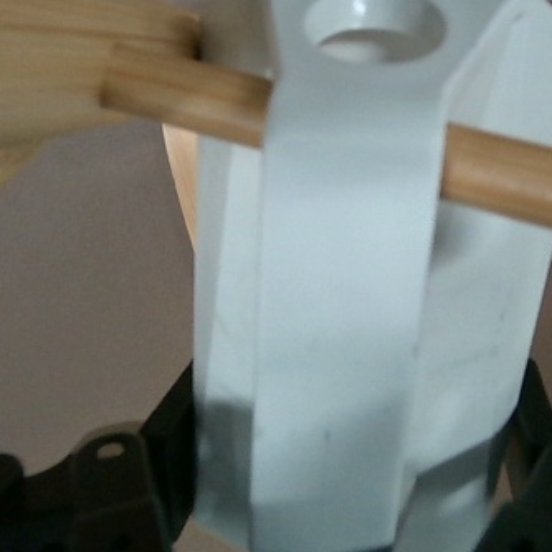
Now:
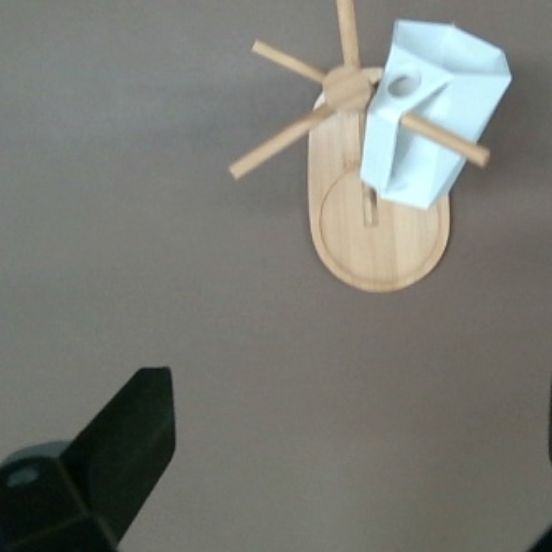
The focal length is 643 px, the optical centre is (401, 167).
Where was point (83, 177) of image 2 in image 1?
out of view
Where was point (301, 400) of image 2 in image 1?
out of view
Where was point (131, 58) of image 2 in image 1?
out of view
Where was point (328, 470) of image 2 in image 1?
out of view
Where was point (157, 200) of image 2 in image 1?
out of view
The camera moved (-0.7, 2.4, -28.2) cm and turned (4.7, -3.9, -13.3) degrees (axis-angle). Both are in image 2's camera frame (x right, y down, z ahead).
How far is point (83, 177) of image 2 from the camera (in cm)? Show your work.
Same point in image 1: out of view, so can't triangulate
Depth ≈ 64.1 cm
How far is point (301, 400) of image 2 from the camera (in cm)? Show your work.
Same point in image 1: out of view, so can't triangulate
Depth ≈ 65.7 cm
